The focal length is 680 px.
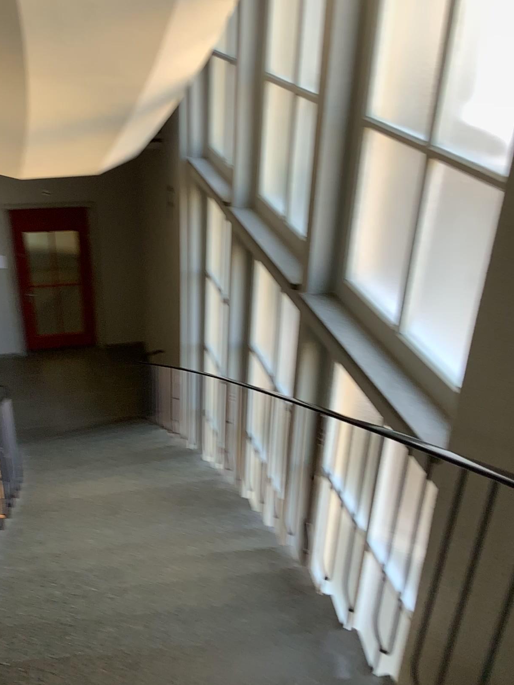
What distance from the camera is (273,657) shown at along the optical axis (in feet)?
7.74

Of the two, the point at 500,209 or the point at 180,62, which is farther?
the point at 180,62

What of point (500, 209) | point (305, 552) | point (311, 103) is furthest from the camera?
point (305, 552)

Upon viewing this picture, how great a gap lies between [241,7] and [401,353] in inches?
101

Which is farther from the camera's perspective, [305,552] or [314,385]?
[314,385]

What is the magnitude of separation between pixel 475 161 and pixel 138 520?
112 inches

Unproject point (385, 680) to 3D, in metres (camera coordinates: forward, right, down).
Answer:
(2.21, 0.41, 1.08)

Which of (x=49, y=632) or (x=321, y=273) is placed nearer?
(x=49, y=632)

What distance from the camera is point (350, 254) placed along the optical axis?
3.68 metres

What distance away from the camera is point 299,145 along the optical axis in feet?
11.7

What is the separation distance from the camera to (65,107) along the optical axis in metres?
4.68

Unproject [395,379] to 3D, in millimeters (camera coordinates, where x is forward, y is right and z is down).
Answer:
(2986, 604, 160)

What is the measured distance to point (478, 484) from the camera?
238cm

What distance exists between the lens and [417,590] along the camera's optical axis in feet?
8.46

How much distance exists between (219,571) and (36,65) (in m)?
3.05

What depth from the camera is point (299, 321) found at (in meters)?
4.05

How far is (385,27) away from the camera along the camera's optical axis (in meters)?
3.18

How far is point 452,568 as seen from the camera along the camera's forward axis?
96.7 inches

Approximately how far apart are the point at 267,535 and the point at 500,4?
9.32ft

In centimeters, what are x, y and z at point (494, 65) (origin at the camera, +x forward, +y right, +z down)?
(216, 76, -88)

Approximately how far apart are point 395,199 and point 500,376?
146 cm

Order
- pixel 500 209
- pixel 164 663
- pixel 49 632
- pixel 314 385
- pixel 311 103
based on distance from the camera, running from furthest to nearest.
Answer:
pixel 314 385 > pixel 311 103 > pixel 49 632 > pixel 164 663 > pixel 500 209

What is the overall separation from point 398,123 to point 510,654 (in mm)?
2330
